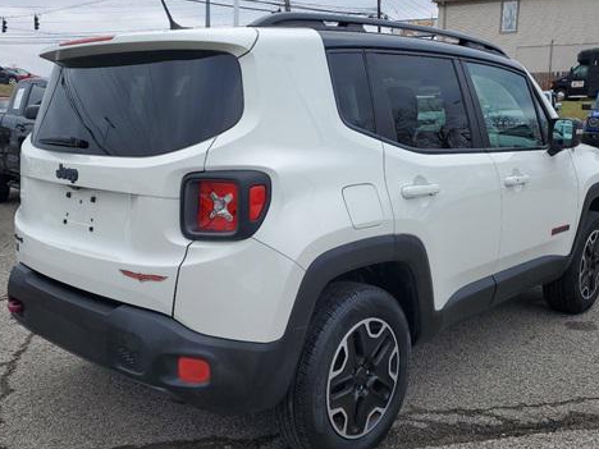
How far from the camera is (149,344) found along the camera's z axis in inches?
96.9

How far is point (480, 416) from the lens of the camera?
133 inches

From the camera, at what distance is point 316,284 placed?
8.37 ft

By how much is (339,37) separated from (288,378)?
58.2 inches

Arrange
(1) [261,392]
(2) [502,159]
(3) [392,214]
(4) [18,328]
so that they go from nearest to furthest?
(1) [261,392] → (3) [392,214] → (2) [502,159] → (4) [18,328]

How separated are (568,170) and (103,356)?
3320 millimetres

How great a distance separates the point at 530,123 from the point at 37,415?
133 inches

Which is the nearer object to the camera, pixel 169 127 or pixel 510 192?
pixel 169 127

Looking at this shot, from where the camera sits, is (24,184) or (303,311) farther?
(24,184)

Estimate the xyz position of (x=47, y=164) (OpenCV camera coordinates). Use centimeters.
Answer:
(-114, -27, 300)

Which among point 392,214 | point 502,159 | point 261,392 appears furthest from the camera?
point 502,159

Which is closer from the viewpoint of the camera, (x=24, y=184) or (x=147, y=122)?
(x=147, y=122)

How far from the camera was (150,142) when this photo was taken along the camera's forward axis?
2579mm

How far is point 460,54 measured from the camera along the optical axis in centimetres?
374

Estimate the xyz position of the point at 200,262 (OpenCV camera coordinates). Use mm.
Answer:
(-360, 140, 2401)

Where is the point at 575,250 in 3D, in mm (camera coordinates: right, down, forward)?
(1917, 180, 4699)

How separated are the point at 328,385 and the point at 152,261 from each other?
0.88m

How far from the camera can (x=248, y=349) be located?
242 centimetres

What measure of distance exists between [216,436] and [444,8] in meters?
52.3

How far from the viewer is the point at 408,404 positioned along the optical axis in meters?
3.50

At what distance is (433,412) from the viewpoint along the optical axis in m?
3.42

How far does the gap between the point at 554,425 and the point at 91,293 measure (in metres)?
2.32

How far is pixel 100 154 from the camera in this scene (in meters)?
2.74
